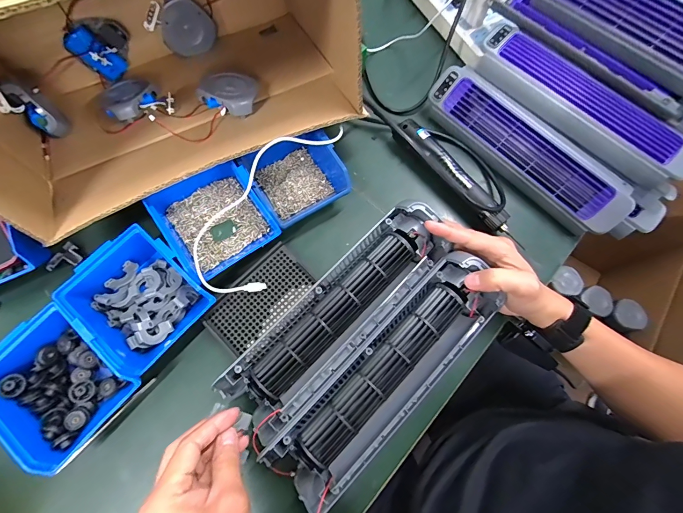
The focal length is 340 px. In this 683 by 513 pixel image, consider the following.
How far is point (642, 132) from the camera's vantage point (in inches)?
17.94

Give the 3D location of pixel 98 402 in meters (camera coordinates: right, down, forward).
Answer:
(-0.280, 0.168, 0.393)

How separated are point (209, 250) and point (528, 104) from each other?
0.468 metres

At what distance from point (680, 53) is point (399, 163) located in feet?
1.156

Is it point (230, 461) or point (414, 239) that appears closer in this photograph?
point (230, 461)

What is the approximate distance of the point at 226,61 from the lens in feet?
1.726

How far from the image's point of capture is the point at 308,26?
534 millimetres

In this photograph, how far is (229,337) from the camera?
409 millimetres

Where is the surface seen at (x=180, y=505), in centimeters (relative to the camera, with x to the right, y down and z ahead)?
(-12.2, 18.8, 25.8)

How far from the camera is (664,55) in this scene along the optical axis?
0.419 metres

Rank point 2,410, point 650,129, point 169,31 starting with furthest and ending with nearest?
point 169,31 → point 650,129 → point 2,410

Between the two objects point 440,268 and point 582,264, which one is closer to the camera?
point 440,268

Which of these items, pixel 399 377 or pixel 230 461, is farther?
pixel 399 377

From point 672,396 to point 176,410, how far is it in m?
0.548

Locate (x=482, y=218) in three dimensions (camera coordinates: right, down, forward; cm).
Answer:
(19.0, -5.1, 46.0)

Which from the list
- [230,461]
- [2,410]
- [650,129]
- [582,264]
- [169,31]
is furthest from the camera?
[582,264]

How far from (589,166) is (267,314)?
451 mm

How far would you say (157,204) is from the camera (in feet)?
1.429

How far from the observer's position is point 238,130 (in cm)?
46.6

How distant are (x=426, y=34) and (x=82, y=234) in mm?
613

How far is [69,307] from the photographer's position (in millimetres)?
374

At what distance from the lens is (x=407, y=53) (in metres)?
0.574

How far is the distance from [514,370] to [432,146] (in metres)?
0.395
